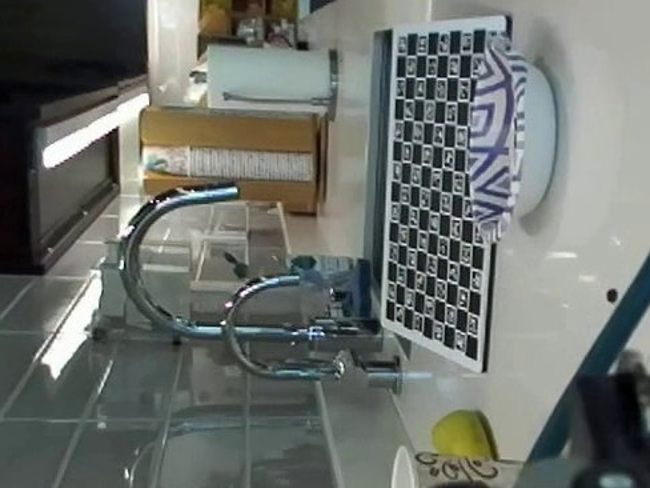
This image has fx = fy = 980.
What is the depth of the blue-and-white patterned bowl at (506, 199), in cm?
67.6
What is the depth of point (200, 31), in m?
4.226
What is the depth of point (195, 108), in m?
2.603
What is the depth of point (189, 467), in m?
1.151
